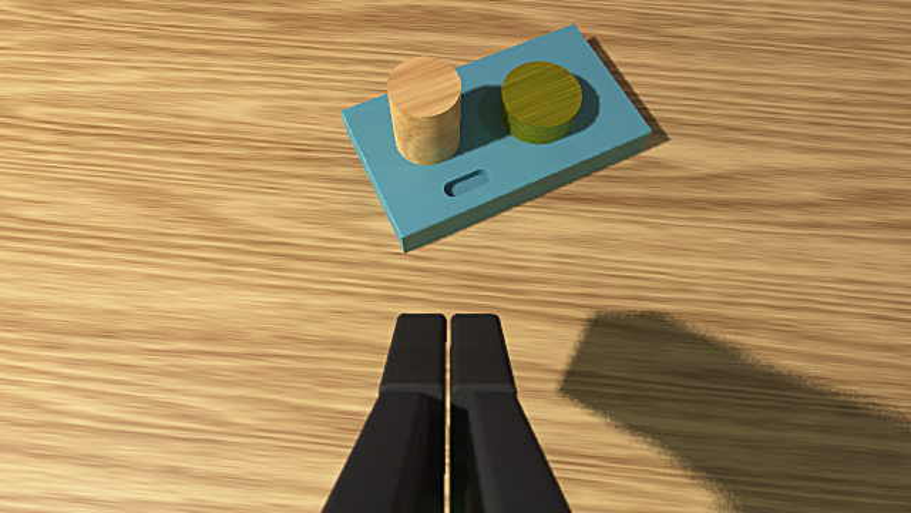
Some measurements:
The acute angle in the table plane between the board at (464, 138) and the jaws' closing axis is 26 degrees.
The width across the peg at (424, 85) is 1.0 inches.
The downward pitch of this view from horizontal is 68 degrees.
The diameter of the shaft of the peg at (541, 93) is 1.2 inches.
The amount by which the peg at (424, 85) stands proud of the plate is 1.1 inches.
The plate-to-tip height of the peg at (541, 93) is 0.4 inches.
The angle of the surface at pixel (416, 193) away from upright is 90 degrees.
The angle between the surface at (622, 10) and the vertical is 90 degrees.
